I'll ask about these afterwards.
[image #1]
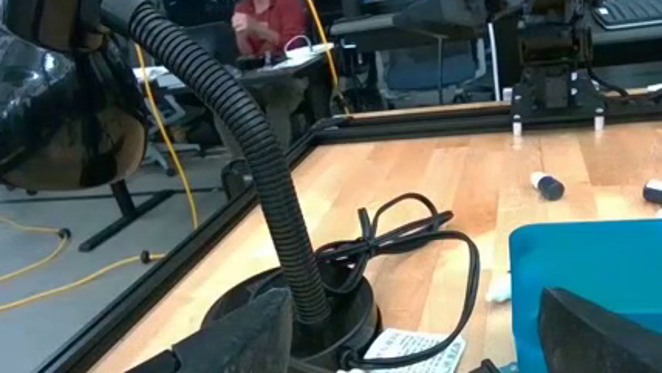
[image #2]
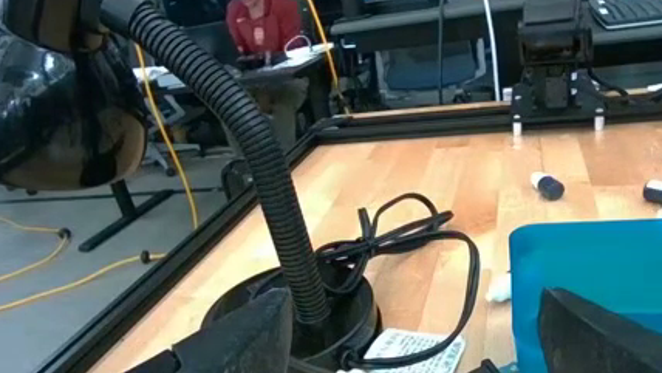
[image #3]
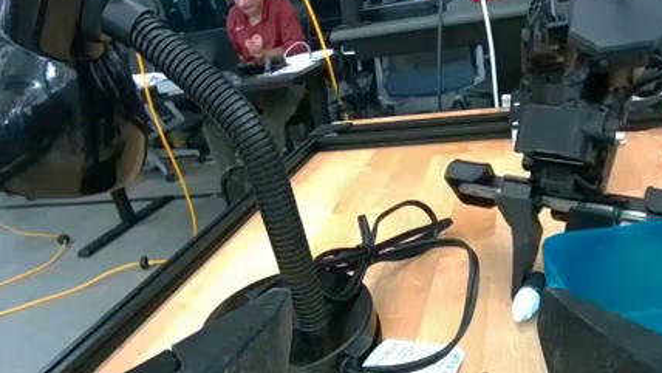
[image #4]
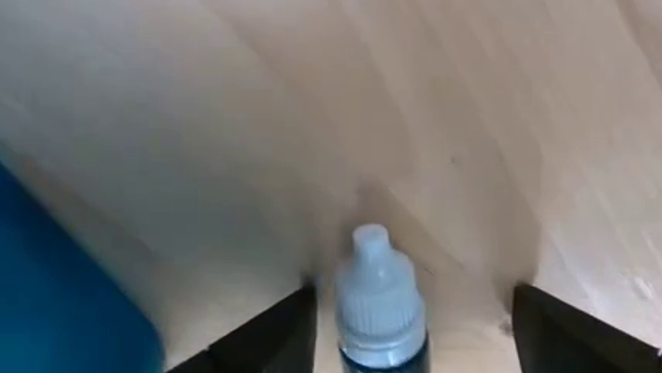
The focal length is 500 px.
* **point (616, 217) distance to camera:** 9.5 cm
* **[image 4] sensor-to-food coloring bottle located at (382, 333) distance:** 8.7 cm
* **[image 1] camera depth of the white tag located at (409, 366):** 28.8 cm
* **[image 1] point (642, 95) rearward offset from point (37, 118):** 38.2 cm
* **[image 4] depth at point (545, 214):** 9.5 cm
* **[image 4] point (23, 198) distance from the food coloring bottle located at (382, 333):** 7.2 cm
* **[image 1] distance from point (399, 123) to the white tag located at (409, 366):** 55.9 cm
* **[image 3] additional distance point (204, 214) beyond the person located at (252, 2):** 55.4 cm
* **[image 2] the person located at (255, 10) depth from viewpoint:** 265.7 cm
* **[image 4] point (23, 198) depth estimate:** 9.9 cm
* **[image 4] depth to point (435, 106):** 8.7 cm
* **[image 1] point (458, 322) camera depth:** 34.3 cm
